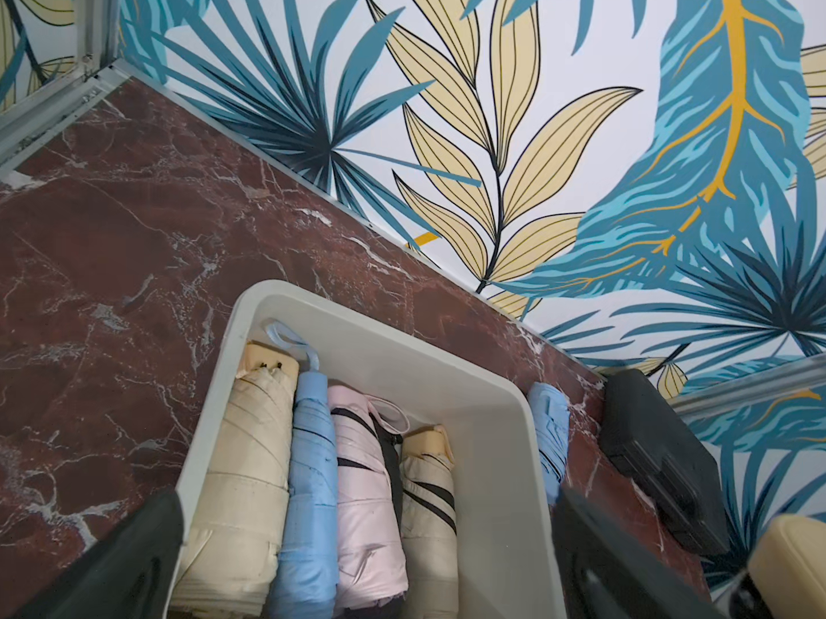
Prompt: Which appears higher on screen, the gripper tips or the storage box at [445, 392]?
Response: The storage box at [445, 392]

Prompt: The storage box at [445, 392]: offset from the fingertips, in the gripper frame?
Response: 8.2 centimeters to the right, 17.1 centimeters down and 23.4 centimeters forward

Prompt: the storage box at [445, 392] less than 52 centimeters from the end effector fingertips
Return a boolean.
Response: True

